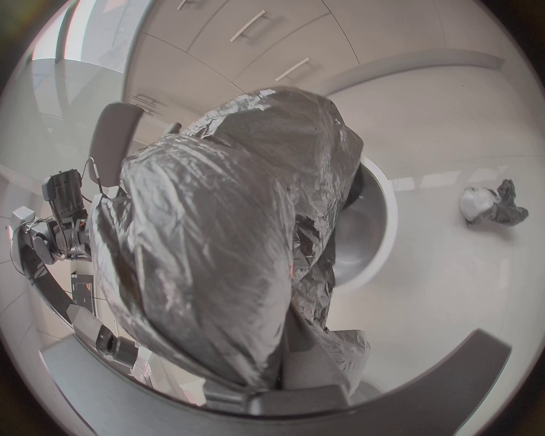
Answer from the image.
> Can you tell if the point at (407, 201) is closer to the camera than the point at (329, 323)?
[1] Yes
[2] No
1
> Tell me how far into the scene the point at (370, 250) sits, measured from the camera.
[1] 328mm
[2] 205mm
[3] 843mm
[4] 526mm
1
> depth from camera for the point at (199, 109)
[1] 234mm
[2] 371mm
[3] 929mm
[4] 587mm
4
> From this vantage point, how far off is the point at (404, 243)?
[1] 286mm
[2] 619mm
1
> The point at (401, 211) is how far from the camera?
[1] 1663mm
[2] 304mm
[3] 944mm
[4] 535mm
2
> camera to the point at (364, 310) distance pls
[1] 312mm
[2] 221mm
1
